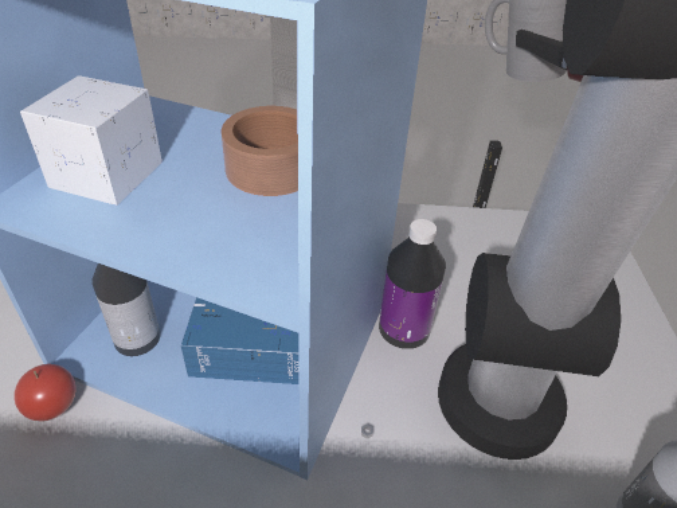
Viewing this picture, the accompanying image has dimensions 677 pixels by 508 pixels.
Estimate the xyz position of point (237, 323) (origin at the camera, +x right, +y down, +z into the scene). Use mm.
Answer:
(-122, 82, 649)

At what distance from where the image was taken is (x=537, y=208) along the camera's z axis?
44.2 centimetres

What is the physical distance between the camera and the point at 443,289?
804 millimetres

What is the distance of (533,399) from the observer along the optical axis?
1.942ft

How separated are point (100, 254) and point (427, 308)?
385 mm

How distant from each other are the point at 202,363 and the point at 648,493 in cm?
47.6

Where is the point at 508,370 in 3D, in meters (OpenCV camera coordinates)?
(0.173, 0.118, 0.565)

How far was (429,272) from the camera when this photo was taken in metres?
0.636

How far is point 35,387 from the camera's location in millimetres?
590

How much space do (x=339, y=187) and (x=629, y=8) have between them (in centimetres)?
20.0

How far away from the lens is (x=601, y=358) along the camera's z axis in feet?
1.674

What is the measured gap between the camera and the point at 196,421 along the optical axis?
0.623 metres

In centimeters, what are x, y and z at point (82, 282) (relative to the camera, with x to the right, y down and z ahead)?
(-32.3, 3.6, 67.7)

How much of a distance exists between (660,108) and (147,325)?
57.1cm

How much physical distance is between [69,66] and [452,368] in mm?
547

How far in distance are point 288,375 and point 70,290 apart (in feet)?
0.943

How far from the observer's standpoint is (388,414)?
2.139ft

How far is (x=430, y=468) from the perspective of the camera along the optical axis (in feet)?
1.993
